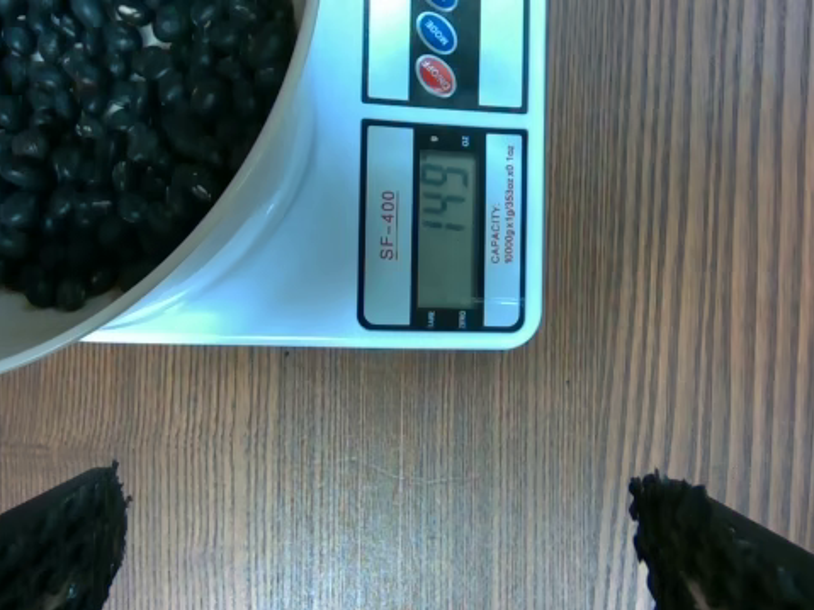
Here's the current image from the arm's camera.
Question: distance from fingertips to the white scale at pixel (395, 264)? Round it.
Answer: 10cm

